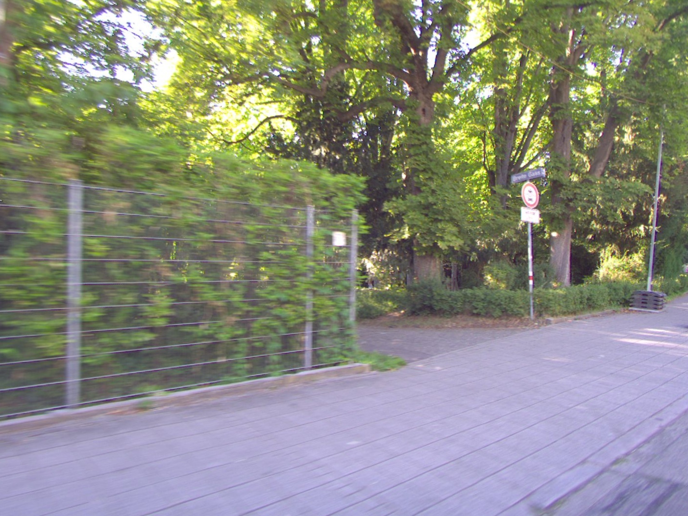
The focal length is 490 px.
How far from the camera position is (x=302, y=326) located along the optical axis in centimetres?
577

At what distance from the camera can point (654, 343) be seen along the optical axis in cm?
894

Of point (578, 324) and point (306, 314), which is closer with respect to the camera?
point (306, 314)

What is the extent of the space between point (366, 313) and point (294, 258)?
9.48 metres

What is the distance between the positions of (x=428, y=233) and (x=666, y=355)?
7408mm

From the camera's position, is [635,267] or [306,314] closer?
[306,314]

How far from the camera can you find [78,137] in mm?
4279

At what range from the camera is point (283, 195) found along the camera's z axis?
6006 millimetres

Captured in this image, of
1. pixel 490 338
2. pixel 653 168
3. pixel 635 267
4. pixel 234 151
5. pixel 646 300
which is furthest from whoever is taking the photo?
pixel 635 267

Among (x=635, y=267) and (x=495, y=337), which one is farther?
(x=635, y=267)

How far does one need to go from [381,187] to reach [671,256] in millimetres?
14521

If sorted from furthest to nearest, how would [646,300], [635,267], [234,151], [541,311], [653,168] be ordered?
[635,267]
[653,168]
[646,300]
[541,311]
[234,151]

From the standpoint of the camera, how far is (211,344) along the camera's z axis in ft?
29.9

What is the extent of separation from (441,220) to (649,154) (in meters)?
9.10

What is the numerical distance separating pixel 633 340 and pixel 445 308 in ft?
15.1

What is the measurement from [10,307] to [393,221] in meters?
16.0

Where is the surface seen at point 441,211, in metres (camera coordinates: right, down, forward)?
(2.81, -1.28, 14.20)

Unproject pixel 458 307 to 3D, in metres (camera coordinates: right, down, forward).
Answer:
(2.91, 1.21, 12.40)

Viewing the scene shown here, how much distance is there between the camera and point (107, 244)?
4.78 meters

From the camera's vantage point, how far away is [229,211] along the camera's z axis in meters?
5.44

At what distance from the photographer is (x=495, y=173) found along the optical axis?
25292mm

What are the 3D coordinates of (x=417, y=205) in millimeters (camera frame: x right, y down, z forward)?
(2153, -1475, 14404)

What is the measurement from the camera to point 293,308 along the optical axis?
5.62m
